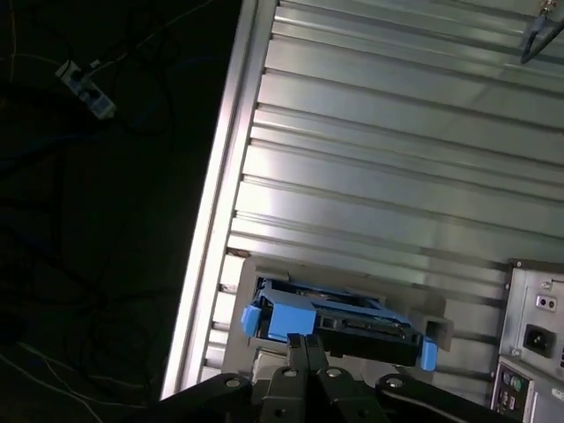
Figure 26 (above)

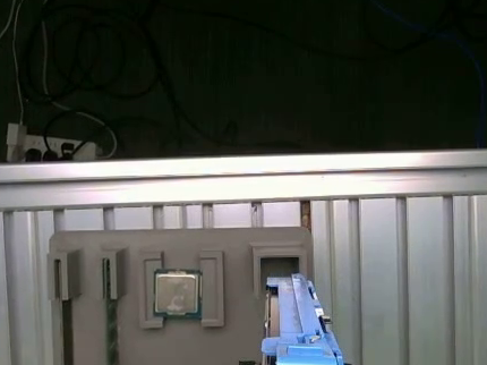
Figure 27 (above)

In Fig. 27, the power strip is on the left.
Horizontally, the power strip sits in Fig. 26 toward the left.
